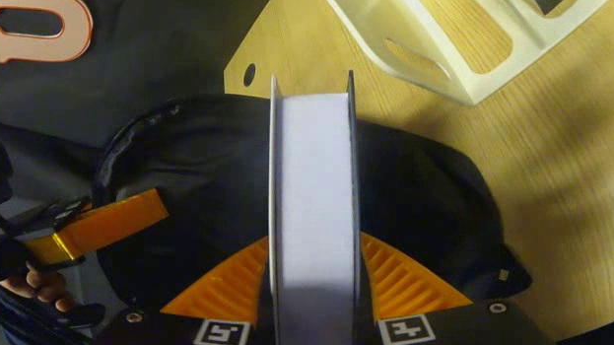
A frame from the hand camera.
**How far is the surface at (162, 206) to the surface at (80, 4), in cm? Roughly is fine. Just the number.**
58

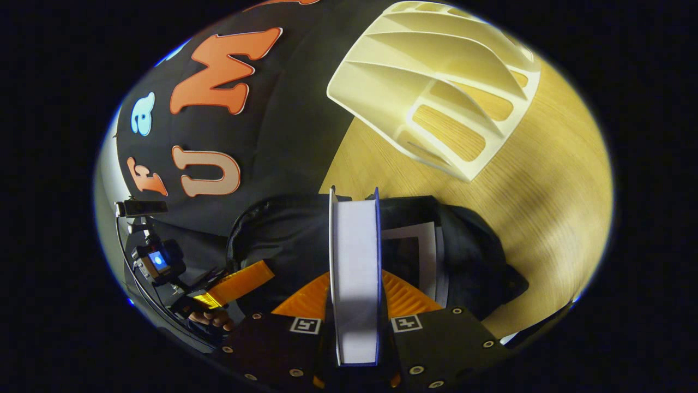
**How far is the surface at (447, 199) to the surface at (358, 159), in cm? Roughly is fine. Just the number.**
33

